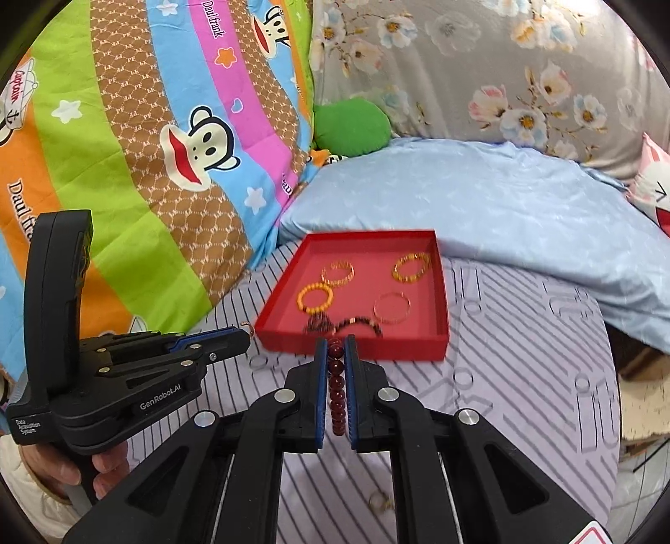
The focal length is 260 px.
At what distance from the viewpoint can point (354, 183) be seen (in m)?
0.700

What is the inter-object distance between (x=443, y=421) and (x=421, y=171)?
2.556 feet

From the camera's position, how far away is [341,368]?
12.2cm

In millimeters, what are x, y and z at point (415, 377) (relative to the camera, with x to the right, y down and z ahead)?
(92, 111, 277)

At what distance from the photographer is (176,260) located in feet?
1.342

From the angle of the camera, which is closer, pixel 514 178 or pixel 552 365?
pixel 552 365

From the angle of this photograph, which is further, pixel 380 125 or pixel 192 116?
pixel 380 125

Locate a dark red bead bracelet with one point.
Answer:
(336, 389)

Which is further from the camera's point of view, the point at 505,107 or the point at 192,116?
the point at 505,107

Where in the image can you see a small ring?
(379, 500)

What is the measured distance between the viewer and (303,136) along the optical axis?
0.737m

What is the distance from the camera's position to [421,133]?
0.985 metres

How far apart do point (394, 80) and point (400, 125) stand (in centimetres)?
22.5

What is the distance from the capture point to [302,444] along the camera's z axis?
6.2cm

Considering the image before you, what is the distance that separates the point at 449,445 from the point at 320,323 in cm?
31.0

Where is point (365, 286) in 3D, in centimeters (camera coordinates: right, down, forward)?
(4.7, 0.7, 41.6)

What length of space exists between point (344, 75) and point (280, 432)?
50.48 inches

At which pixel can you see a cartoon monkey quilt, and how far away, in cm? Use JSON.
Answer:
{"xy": [147, 147], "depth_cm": 33.9}

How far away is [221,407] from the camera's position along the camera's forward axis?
284mm

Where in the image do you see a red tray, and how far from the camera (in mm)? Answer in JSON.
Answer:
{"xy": [405, 348], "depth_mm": 277}

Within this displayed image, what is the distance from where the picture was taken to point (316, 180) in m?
0.766
